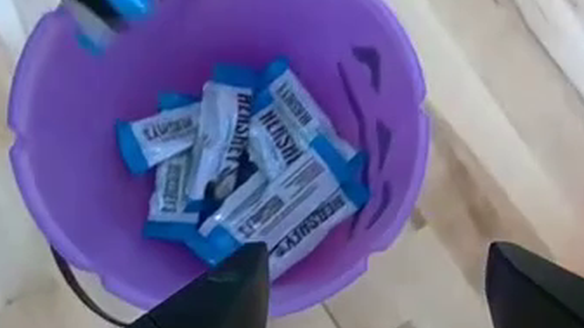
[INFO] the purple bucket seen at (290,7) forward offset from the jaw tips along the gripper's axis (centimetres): 21
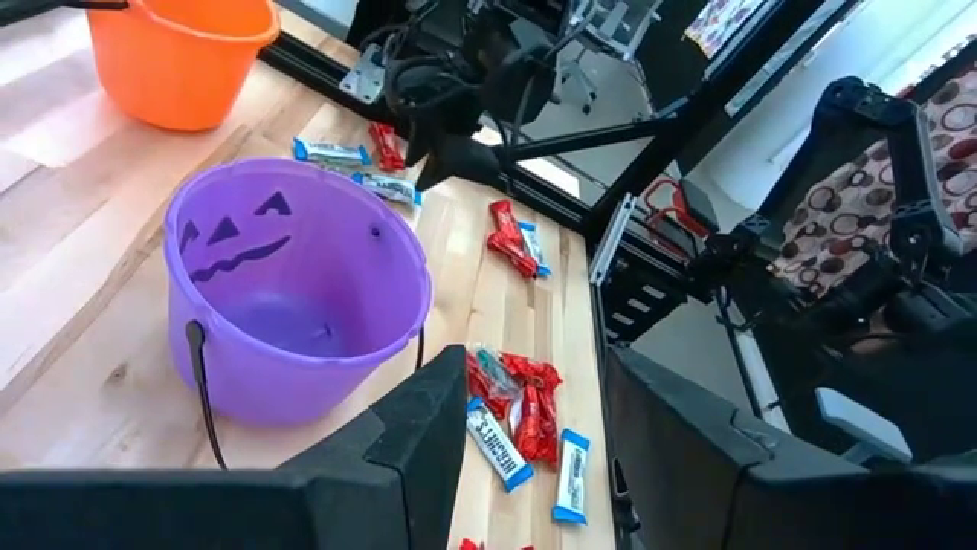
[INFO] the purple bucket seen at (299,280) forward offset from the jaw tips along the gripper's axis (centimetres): 32
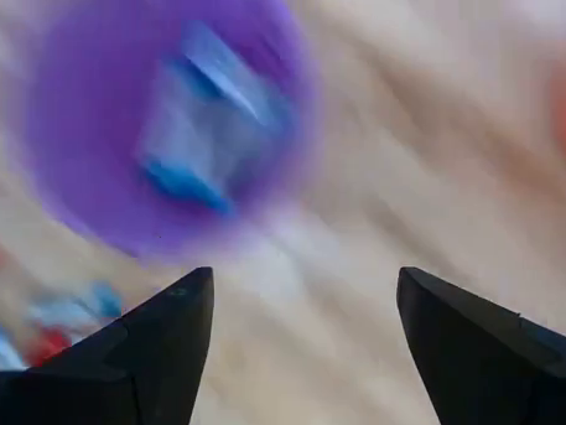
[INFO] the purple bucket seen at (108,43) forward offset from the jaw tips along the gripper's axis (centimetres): 20
